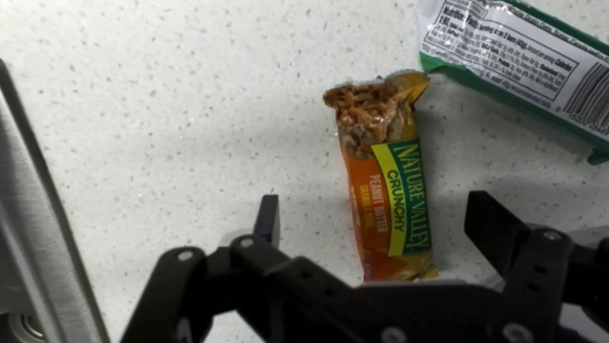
What's the camera depth reading for the peanut butter bar near <387, 190> in cm? No need to be exact. Digits only.
18

Given the point at <132, 47> and the metal sink near <28, 190>, return the one farther from the camera.
metal sink near <28, 190>

What is the distance between the camera and the worktop near <166, 143> in cm? No need to be exact. Digits only.
20

Is the green bar near <518, 71> or the point at <103, 294> the nearer one?
green bar near <518, 71>

Which has the lower depth value, the point at <47, 61> or the point at <11, 287>?
point at <47, 61>

Which is closest to the camera between the point at <137, 105> and the point at <593, 74>?
point at <593, 74>

Is the point at <357, 124> in excess of 7 centimetres from the lens?
Yes.

